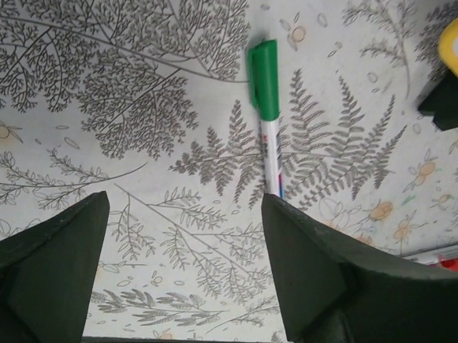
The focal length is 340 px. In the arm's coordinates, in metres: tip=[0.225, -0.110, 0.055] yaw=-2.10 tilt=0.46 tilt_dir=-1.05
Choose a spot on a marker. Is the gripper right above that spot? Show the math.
Marker: pixel (262, 55)
Where the gripper would land: (164, 153)
Gap right in the picture ≈ 0.048 m
Gap up in the picture ≈ 0.054 m
Picture right, in the arm's axes = (cos(yaw), sin(yaw)) = (cos(-2.10), sin(-2.10)) = (-0.505, -0.863)
Picture up, in the arm's axes = (-sin(yaw), cos(yaw)) = (0.863, -0.505)
Move = gap right * picture right + gap up * picture up = 0.048 * (-0.505, -0.863) + 0.054 * (0.863, -0.505) = (0.022, -0.069) m
New position = tip + move = (0.225, -0.110) + (0.022, -0.069) = (0.247, -0.179) m
Length of the move = sqrt(0.022^2 + (-0.069)^2) = 0.072 m
Lined up (within 0.02 m)? 0.072 >= 0.02, so no
